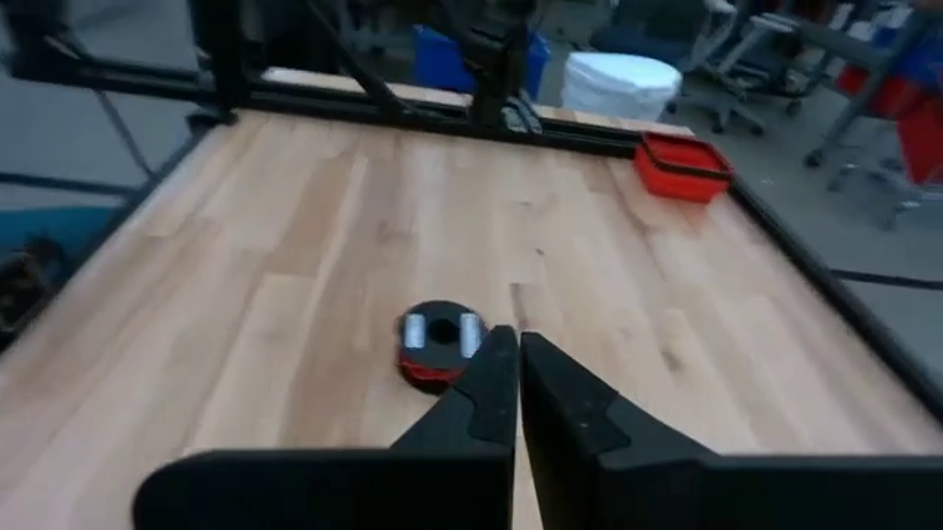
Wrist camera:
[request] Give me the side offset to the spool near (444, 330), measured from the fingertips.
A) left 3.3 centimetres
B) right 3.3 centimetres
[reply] A
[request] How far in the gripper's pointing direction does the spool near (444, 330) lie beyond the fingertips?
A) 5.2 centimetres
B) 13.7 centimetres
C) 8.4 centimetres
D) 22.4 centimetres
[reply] D
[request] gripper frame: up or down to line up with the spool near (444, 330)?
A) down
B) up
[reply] A
